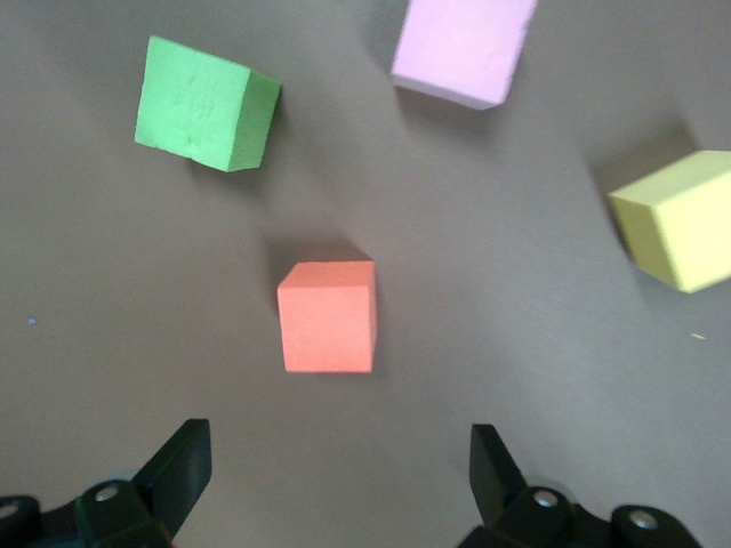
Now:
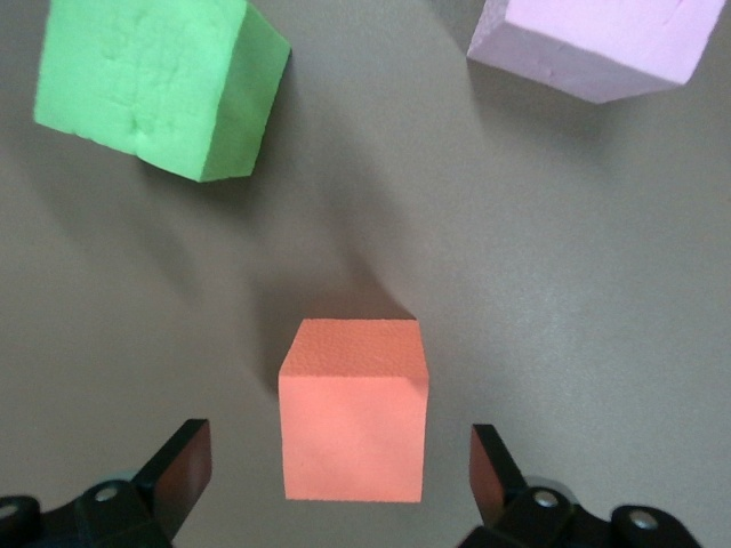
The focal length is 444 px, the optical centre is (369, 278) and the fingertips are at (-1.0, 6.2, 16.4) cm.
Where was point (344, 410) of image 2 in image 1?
[319, 309]
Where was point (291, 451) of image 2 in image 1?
[288, 339]
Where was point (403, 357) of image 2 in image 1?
[359, 279]
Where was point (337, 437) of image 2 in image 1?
[316, 328]
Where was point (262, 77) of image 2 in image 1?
[262, 106]
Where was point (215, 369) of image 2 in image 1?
[239, 299]
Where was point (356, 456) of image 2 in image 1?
[329, 340]
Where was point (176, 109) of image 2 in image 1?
[212, 130]
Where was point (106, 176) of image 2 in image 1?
[169, 171]
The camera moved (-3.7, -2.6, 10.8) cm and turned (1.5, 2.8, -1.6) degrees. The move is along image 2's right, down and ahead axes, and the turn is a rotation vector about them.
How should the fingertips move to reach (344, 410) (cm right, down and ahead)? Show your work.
In image 1: (319, 309)
Lens distortion: small
Without the rotation = (319, 309) rotated by (-1.5, -2.8, 1.6) degrees = (296, 319)
Disparity in y = 319 - 410 = -91 px
Pixels from centre = 319 - 278 = 41 px
Depth = (focal length * move down - pixels from centre * move ahead) / disparity = (444 * (-2.6) - 41 * 10.8) / (-91) = (-1154.4 - 442.8) / (-91) = -1597.2 / (-91) = 17.6 cm
Right of the camera = (x - centre x) * depth / focal length = (344 - 369) * 17.6 / 444 = -1.0 cm
Down from the camera = (y - centre y) * depth / focal length = (410 - 278) * 17.6 / 444 = 5.2 cm
From the fingertips = (right, down, depth) - fingertips = (-1.0, 5.2, 17.6) - (-1.0, 6.2, 16.4) = (0.0, -1.0, 1.2) cm
If I closed now, would that point be between the fingertips? maybe
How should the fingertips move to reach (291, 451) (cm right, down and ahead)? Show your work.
In image 1: (288, 339)
Lens distortion: small
Without the rotation = (288, 339) rotated by (-1.5, -2.8, 1.6) degrees = (263, 349)
Disparity in y = 349 - 451 = -102 px
Pixels from centre = 349 - 278 = 71 px
Depth = (focal length * move down - pixels from centre * move ahead) / disparity = (444 * (-2.6) - 71 * 10.8) / (-102) = (-1154.4 - 766.8) / (-102) = -1921.2 / (-102) = 18.8 cm
Right of the camera = (x - centre x) * depth / focal length = (291 - 369) * 18.8 / 444 = -3.3 cm
Down from the camera = (y - centre y) * depth / focal length = (451 - 278) * 18.8 / 444 = 7.3 cm
From the fingertips = (right, down, depth) - fingertips = (-3.3, 7.3, 18.8) - (-1.0, 6.2, 16.4) = (-2.3, 1.1, 2.4) cm
If I closed now, would that point be between the fingertips? no
